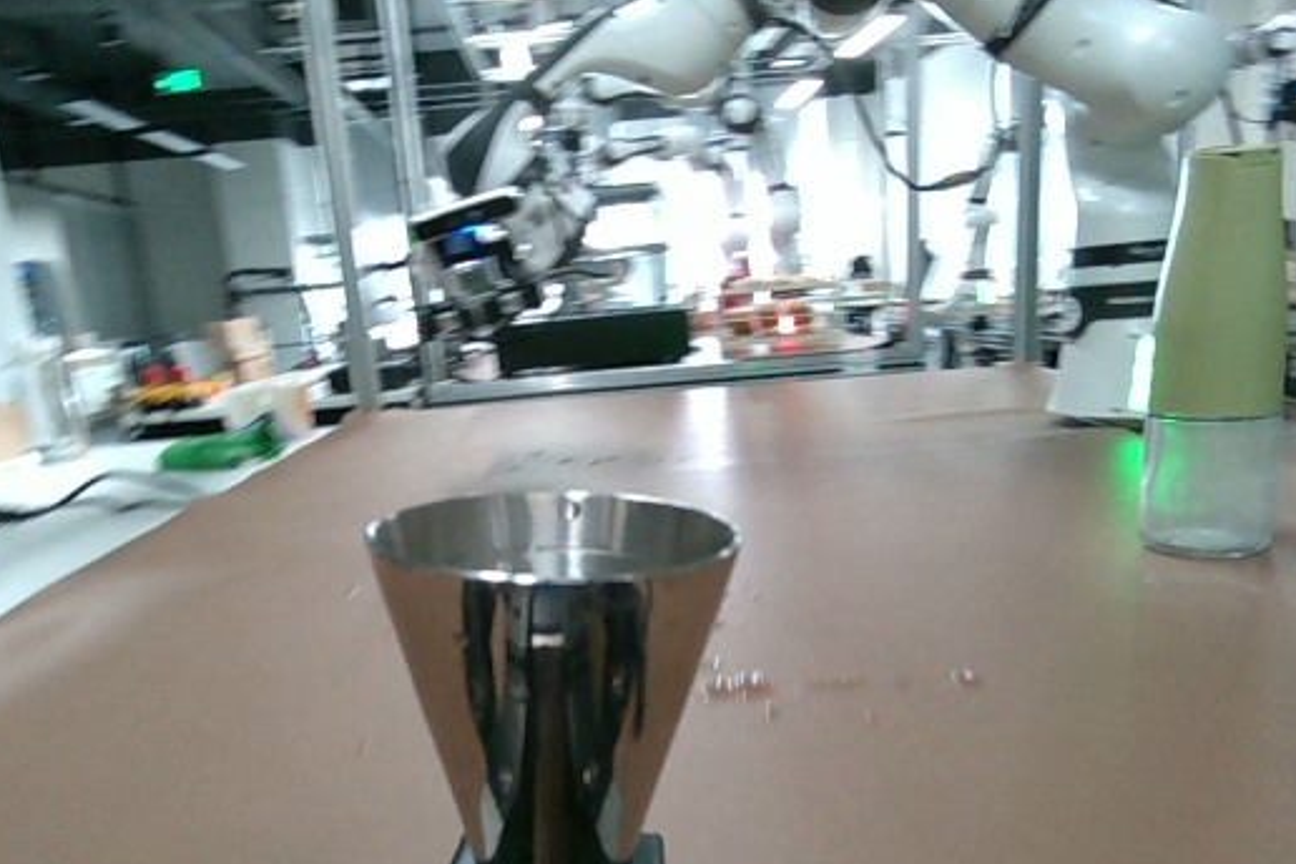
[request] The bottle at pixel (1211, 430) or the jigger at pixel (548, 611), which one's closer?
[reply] jigger
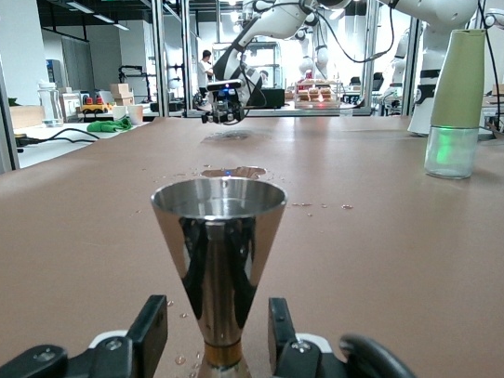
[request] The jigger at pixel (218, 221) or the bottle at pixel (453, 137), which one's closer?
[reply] jigger
